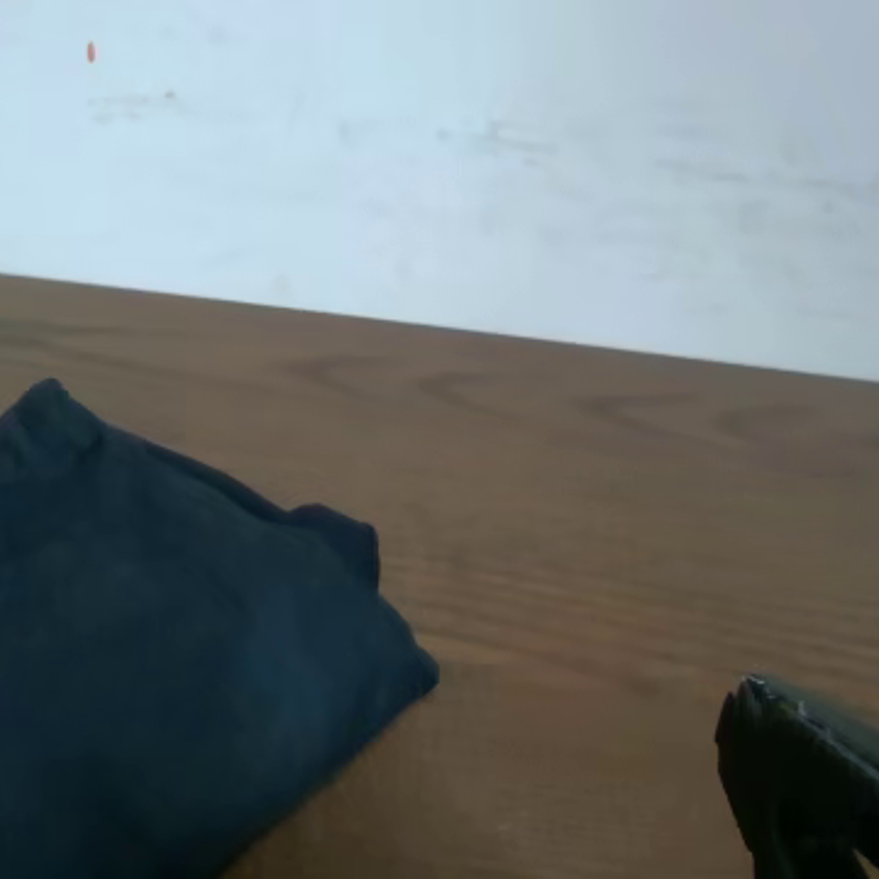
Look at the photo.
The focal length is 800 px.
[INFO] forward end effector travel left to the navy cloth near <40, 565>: 18.6 cm
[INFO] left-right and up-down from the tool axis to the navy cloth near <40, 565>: left by 12.0 cm, down by 10.7 cm
